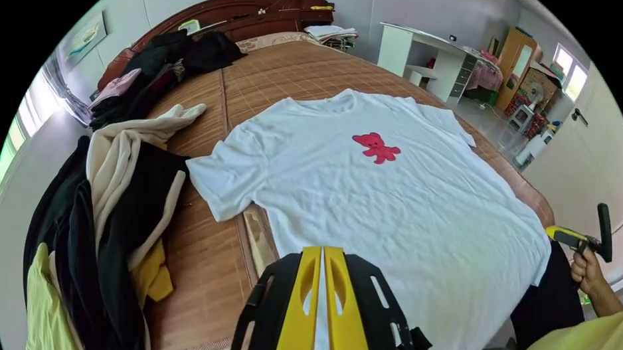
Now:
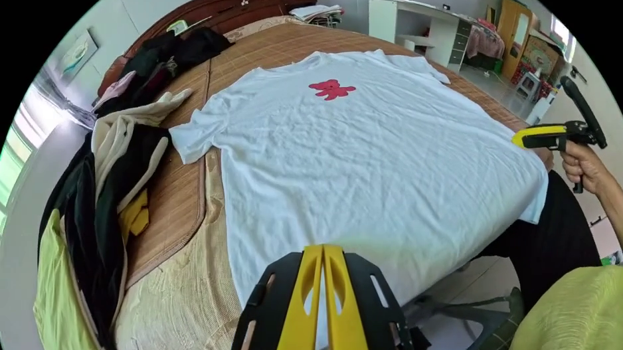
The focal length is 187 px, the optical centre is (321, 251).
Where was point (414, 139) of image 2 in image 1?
[462, 229]
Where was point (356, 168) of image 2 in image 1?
[422, 266]
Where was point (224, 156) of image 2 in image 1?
[274, 222]
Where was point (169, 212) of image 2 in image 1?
[205, 284]
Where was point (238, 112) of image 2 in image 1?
[277, 158]
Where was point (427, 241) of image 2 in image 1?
[473, 335]
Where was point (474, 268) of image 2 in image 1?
hidden
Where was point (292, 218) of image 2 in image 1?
hidden
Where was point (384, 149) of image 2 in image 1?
[441, 242]
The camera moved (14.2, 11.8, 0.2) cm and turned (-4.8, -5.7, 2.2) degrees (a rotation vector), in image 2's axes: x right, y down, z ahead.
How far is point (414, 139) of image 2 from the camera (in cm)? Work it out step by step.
Match in image 1: (462, 229)
Lens distortion: too large to triangulate
Depth: about 27.5 cm
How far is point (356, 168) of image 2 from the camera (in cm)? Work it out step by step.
Match in image 1: (422, 266)
Lens distortion: too large to triangulate
Depth: about 26.2 cm
